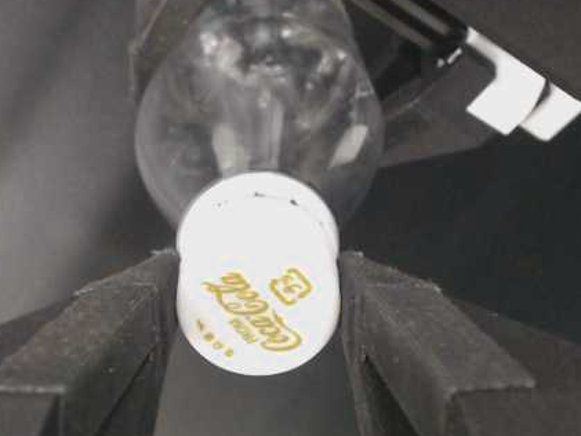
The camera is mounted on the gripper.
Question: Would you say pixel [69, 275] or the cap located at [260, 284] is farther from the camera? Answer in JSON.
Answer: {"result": "pixel [69, 275]"}

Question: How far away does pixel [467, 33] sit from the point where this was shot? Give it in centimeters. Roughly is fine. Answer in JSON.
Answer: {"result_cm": 25}

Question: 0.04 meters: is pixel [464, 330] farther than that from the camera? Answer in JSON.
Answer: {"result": true}

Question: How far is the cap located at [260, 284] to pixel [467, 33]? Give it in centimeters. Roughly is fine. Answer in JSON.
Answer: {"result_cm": 12}

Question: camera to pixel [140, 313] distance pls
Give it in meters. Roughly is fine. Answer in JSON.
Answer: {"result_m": 0.12}

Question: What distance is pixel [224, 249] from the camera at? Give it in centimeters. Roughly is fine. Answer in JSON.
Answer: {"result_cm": 16}

